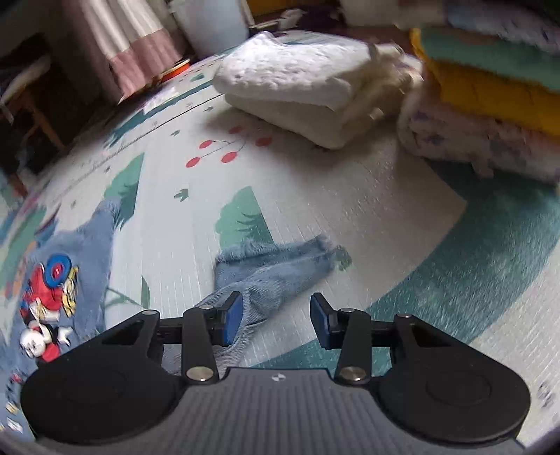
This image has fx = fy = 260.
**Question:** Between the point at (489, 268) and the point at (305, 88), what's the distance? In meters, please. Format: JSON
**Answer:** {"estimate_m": 0.227}

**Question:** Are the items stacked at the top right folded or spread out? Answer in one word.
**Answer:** Folded

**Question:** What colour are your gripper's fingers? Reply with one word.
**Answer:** Black

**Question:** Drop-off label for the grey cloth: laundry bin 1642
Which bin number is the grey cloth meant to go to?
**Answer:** The grey cloth should go to laundry bin 1642.

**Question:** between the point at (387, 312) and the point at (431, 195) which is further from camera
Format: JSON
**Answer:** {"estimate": "point at (431, 195)"}

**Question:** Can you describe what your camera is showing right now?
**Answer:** My black gripper is over a small grey-blue cloth on a patterned mat, with stacks of folded fabric at the back and a cartoon-print cloth on the left.

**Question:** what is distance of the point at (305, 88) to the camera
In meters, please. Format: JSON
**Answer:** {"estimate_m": 0.228}

